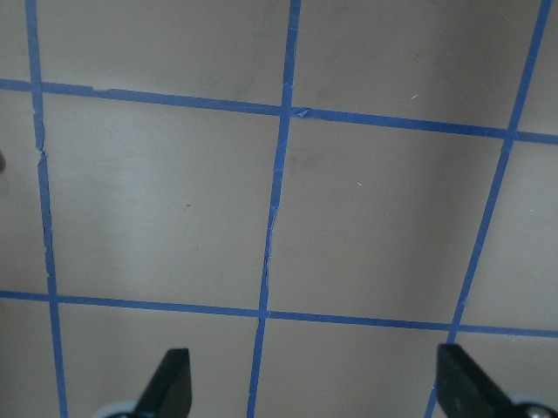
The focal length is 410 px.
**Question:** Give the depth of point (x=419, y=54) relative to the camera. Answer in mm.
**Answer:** 392 mm

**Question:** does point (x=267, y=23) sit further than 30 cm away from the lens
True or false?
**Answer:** true

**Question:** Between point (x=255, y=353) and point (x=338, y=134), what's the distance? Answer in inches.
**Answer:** 11.1 in

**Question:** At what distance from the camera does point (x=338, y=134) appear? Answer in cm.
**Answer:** 41.5 cm

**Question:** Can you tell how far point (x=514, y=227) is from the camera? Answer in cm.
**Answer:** 45.6 cm

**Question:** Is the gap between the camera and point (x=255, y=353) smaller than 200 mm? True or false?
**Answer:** false

